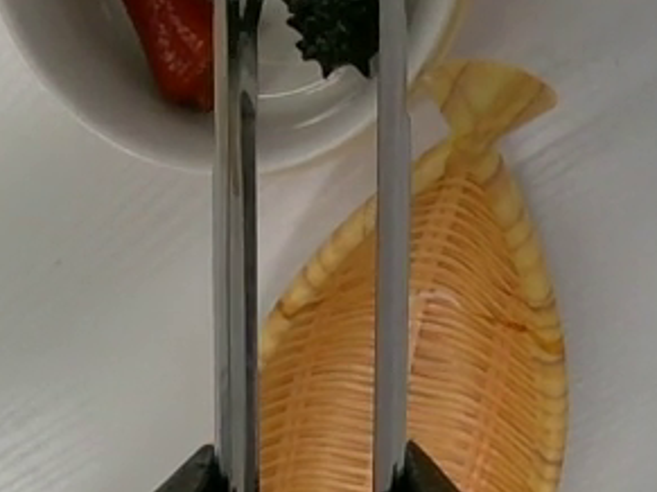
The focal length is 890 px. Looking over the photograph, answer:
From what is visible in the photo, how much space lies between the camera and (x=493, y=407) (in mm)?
278

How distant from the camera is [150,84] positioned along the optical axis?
0.767ft

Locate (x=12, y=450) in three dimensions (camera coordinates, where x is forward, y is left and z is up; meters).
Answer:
(0.323, 0.118, -0.076)

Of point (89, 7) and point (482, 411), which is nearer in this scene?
point (89, 7)

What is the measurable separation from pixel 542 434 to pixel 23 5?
0.601 ft

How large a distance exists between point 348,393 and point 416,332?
0.031 meters

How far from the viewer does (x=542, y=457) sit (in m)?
0.264

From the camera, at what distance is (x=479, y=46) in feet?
0.826

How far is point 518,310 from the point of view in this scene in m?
0.247

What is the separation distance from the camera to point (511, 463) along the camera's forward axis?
0.278 metres

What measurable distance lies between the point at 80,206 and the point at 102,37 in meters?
0.069

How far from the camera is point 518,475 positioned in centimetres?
27.6

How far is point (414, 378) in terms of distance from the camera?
285 millimetres

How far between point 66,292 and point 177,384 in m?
0.049

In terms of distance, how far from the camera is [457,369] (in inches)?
11.08

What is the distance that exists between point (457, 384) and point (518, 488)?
1.52 inches

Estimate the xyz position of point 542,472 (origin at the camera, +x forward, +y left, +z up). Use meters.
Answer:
(0.266, -0.066, -0.070)

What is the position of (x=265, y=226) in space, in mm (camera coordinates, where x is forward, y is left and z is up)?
(277, 20, 5)

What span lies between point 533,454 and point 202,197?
5.12 inches
